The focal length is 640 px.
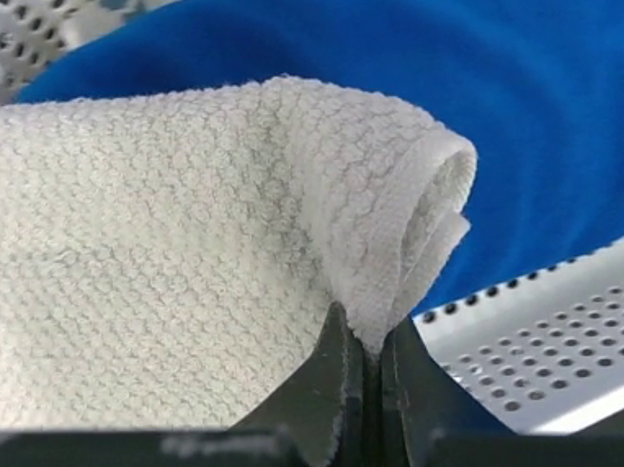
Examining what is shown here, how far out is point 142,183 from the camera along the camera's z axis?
0.156 metres

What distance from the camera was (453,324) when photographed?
0.317m

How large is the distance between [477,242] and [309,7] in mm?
118

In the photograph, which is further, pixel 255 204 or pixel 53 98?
pixel 53 98

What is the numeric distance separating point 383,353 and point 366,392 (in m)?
0.015

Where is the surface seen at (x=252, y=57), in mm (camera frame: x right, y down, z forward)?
(-22, -67, 246)

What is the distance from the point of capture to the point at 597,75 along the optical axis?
269mm

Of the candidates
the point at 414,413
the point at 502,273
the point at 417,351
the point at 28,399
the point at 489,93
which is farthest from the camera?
the point at 502,273

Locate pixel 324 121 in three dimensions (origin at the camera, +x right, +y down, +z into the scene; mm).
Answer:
(3, -23, 131)

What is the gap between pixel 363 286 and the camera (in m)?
0.122

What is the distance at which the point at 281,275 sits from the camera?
150 mm

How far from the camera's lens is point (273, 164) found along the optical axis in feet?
0.467

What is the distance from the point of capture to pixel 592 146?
0.272 m

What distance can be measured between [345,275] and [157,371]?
2.54 inches

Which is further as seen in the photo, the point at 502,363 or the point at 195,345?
the point at 502,363

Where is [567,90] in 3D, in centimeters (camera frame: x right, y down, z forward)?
(11.1, -6.2, 26.7)

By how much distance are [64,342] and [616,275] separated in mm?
272

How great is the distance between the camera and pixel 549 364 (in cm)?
27.8

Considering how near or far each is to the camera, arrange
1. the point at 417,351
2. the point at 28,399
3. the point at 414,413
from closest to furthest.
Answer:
1. the point at 414,413
2. the point at 417,351
3. the point at 28,399

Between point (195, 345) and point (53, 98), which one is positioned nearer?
point (195, 345)

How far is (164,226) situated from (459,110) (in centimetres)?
14.8

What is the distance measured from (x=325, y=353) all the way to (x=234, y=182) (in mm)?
54

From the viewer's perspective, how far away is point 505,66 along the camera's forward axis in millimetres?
261
